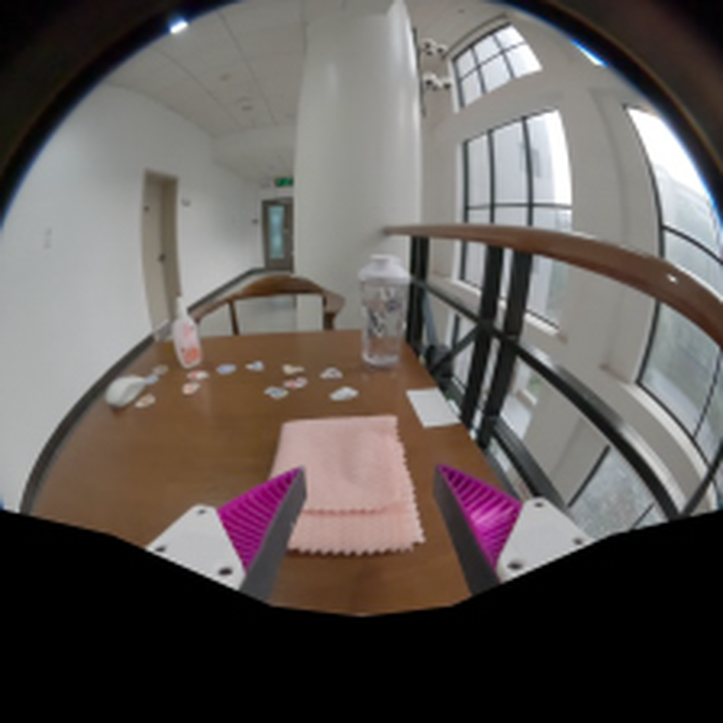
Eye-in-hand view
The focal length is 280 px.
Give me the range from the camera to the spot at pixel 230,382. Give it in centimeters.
47.3

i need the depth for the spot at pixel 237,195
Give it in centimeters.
517.5

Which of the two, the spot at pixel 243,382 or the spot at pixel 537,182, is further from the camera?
spot at pixel 537,182

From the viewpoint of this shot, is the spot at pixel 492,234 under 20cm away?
no

